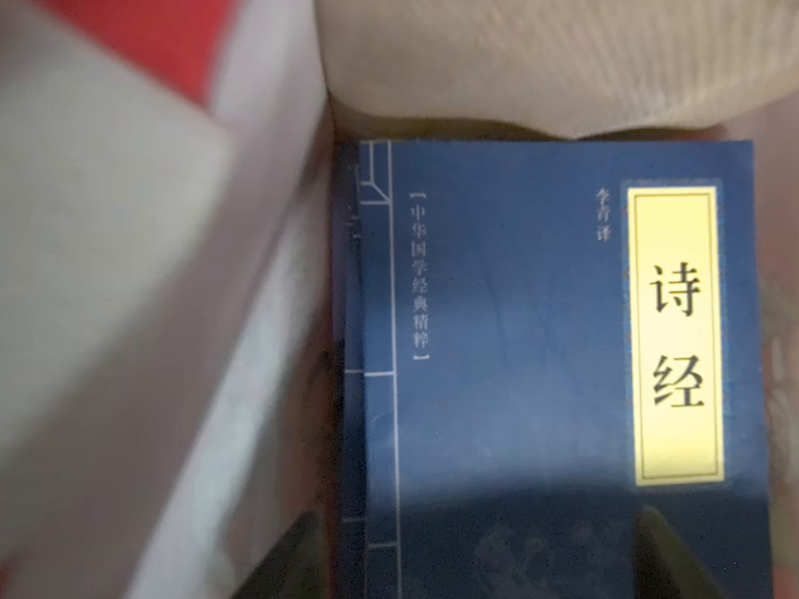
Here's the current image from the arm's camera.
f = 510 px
1. Estimate the physical length of the yellow title label from the picture.
0.082 meters
2. Grasp planning: width of the yellow title label?
0.027 meters
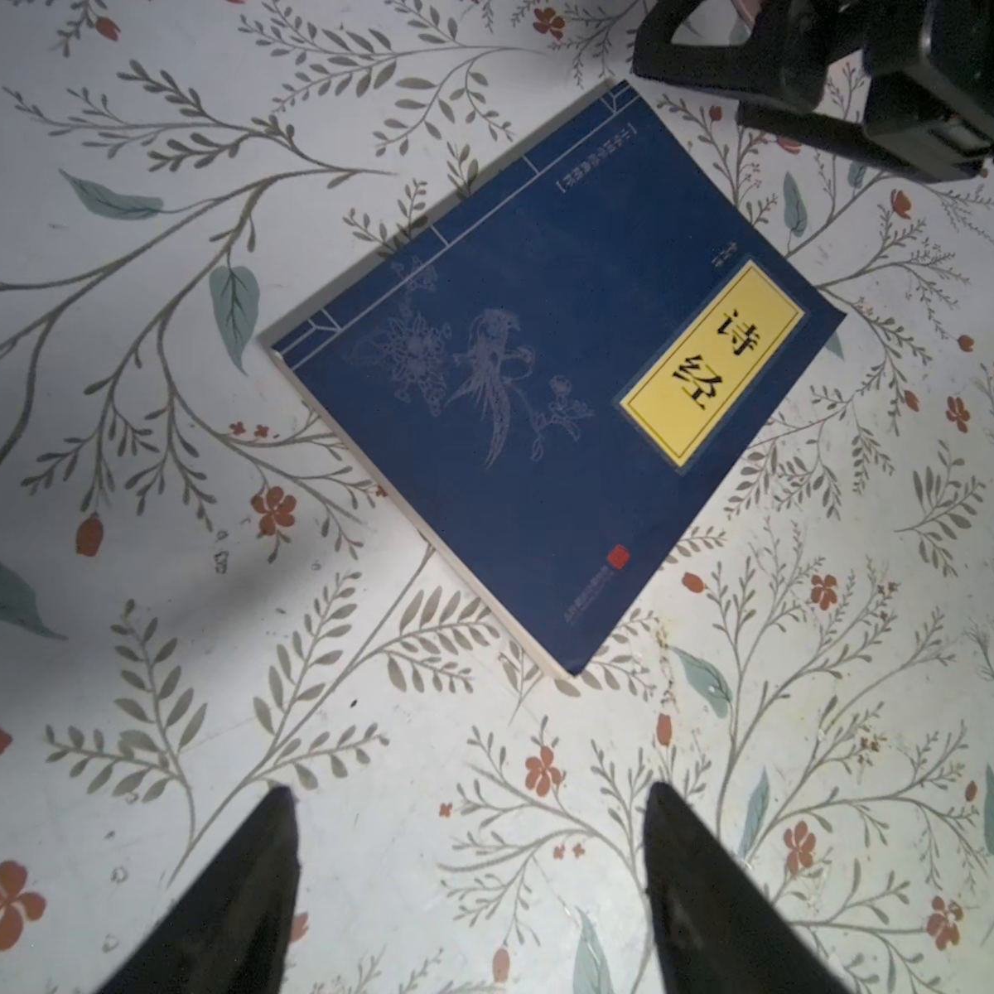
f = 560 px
3. Grasp planning: width of the yellow label?
0.031 meters
